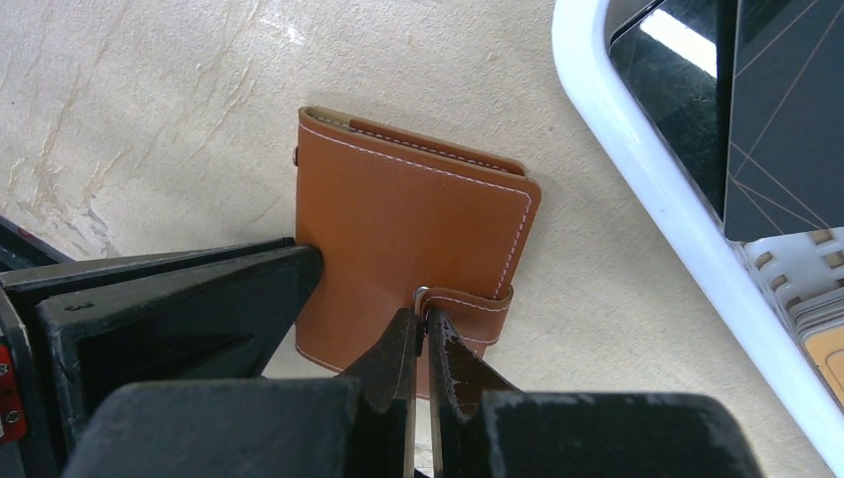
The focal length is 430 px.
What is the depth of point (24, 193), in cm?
19.9
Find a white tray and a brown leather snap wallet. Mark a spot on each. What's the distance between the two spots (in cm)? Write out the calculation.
White tray: pixel (734, 283), depth ≈ 9.2 cm
Brown leather snap wallet: pixel (417, 206), depth ≈ 13.5 cm
Difference across the image ≈ 7.2 cm
Depth difference = 13.5 - 9.2 = 4.3 cm
Distance = sqrt(difference across the image^2 + depth difference^2) = sqrt(7.2^2 + 4.3^2) = 8.4 cm
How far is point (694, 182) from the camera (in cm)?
8.9
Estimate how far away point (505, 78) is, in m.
0.121
